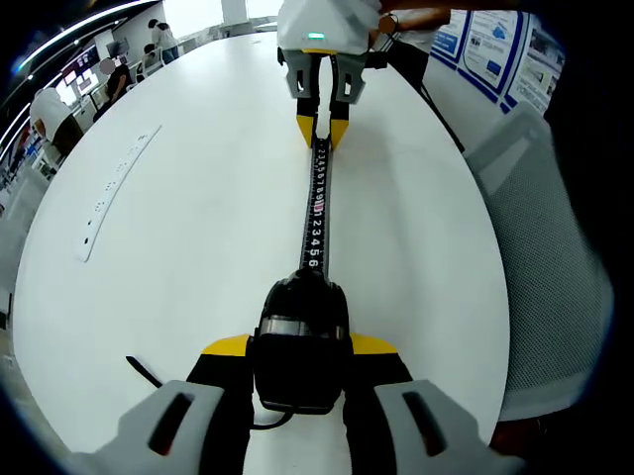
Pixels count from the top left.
Prompt: I'm wondering how far the point at x=300, y=64 is from the tape measure case near x=302, y=336. I need it in centimeters. Just the number.
Response: 24.2

Prompt: Depth reading at the point at x=230, y=226 (centimeters)? Just the number.
Response: 19.7

Prompt: Seen from the camera, which is farther off, the point at x=165, y=163 or the tape measure case near x=302, y=336?
Response: point at x=165, y=163

Prompt: Is it the case that the point at x=423, y=272 lies farther from the camera than the point at x=192, y=365? Write 1 for yes and 0 for no.
Response: 1

Prompt: What distance is there between the point at x=258, y=275 and the point at x=230, y=226 (centimeters)? Just the number.
Response: 6.0

Prompt: What's the depth of the point at x=300, y=64 in this frame (centimeters)? Just the number.
Response: 16.2

Prompt: How much more remote from the camera is the point at x=354, y=130 than the point at x=258, y=275 (centimeters)? Just the number.
Response: 10.1

Prompt: I want to know how far the point at x=165, y=163 is from the point at x=354, y=130. I need it in centimeters. Just the number.
Response: 28.7

